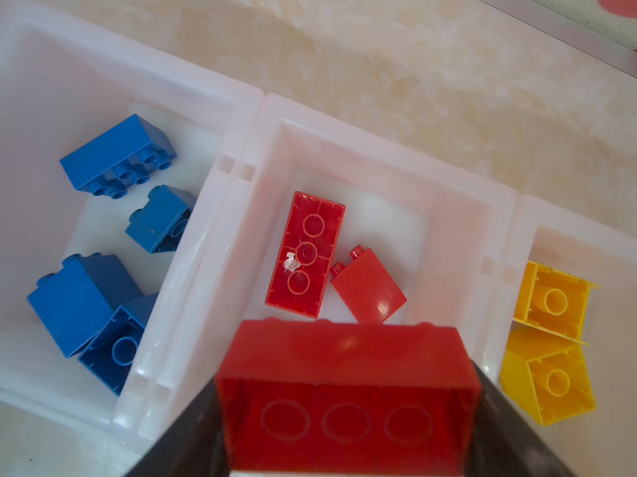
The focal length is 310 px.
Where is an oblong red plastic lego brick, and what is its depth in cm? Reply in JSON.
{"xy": [346, 386], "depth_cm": 7.5}
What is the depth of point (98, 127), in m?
0.19
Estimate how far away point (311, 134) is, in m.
0.14
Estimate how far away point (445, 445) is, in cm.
8.1
